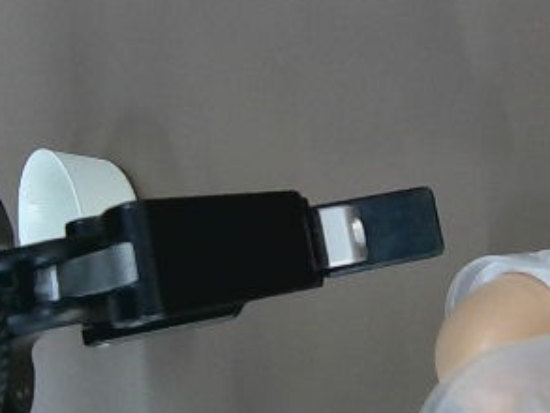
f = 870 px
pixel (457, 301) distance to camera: 28.9 cm
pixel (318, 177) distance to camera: 40.1 cm
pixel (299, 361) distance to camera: 43.0 cm
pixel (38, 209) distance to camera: 61.3 cm
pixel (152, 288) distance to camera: 19.5 cm
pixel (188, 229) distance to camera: 20.4 cm
